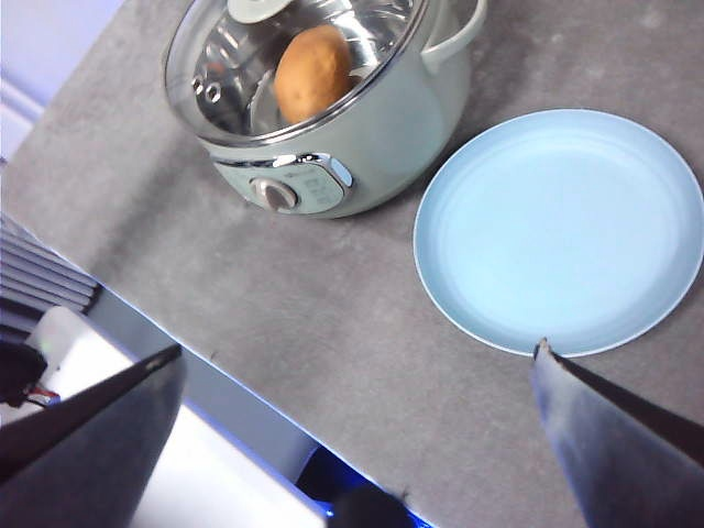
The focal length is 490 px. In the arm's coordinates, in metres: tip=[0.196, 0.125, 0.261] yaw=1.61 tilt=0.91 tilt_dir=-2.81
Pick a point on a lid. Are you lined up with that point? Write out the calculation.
Lid: at (223, 59)
Where the gripper would land if lowered vertically: (486, 462)
Offset right in the image: about -0.181 m
Offset up in the image: about 0.334 m
Image right, in the arm's axes = (cos(yaw), sin(yaw)) = (cos(1.61), sin(1.61)) = (-0.039, 0.999)
Image up, in the arm's axes = (-sin(yaw), cos(yaw)) = (-0.999, -0.039)
Move = offset right * image right + offset up * image up = -0.181 * (-0.039, 0.999) + 0.334 * (-0.999, -0.039) = (-0.327, -0.194) m
New position = tip + move = (0.196, 0.125) + (-0.327, -0.194) = (-0.131, -0.069) m
Distance to move = sqrt((-0.327)^2 + (-0.194)^2) = 0.380 m
Lined up (within 0.02 m)? 0.380 >= 0.02, so no
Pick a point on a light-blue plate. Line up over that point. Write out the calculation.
Light-blue plate: at (561, 224)
Where the gripper would land if lowered vertically: (486, 462)
Offset right in the image: about 0.079 m
Offset up in the image: about 0.165 m
Image right, in the arm's axes = (cos(yaw), sin(yaw)) = (cos(1.61), sin(1.61)) = (-0.039, 0.999)
Image up, in the arm's axes = (-sin(yaw), cos(yaw)) = (-0.999, -0.039)
Move = offset right * image right + offset up * image up = 0.079 * (-0.039, 0.999) + 0.165 * (-0.999, -0.039) = (-0.168, 0.072) m
New position = tip + move = (0.196, 0.125) + (-0.168, 0.072) = (0.028, 0.197) m
Distance to move = sqrt((-0.168)^2 + 0.072^2) = 0.183 m
Lined up already (within 0.02 m)? 0.183 >= 0.02, so no
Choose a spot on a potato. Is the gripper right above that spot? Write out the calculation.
Potato: at (311, 79)
Where the gripper would land if lowered vertically: (486, 462)
Offset right in the image: about -0.095 m
Offset up in the image: about 0.287 m
Image right, in the arm's axes = (cos(yaw), sin(yaw)) = (cos(1.61), sin(1.61)) = (-0.039, 0.999)
Image up, in the arm's axes = (-sin(yaw), cos(yaw)) = (-0.999, -0.039)
Move = offset right * image right + offset up * image up = -0.095 * (-0.039, 0.999) + 0.287 * (-0.999, -0.039) = (-0.283, -0.106) m
New position = tip + move = (0.196, 0.125) + (-0.283, -0.106) = (-0.087, 0.019) m
Distance to move = sqrt((-0.283)^2 + (-0.106)^2) = 0.302 m
Lined up (within 0.02 m)? 0.302 >= 0.02, so no
